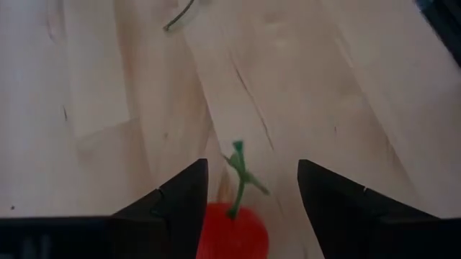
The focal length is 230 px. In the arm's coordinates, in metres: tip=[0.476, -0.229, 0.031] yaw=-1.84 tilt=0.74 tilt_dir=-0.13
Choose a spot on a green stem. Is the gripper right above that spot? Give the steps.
Green stem: pixel (243, 175)
Going straight down, the gripper lands at: (255, 182)
Offset right in the image ≈ -0.007 m
Offset up in the image ≈ 0.003 m
Image right, in the arm's axes = (cos(yaw), sin(yaw)) = (cos(-1.84), sin(-1.84)) = (-0.266, -0.964)
Image up, in the arm's axes = (-sin(yaw), cos(yaw)) = (0.964, -0.266)
Move = offset right × image right + offset up × image up = -0.007 × (-0.266, -0.964) + 0.003 × (0.964, -0.266) = (0.005, 0.006) m
Goal = tip + move = (0.476, -0.229) + (0.005, 0.006) = (0.481, -0.223) m
Distance to move = √(0.005² + 0.006²) = 0.008 m
Lined up (within 0.02 m)? 0.008 < 0.02, so yes
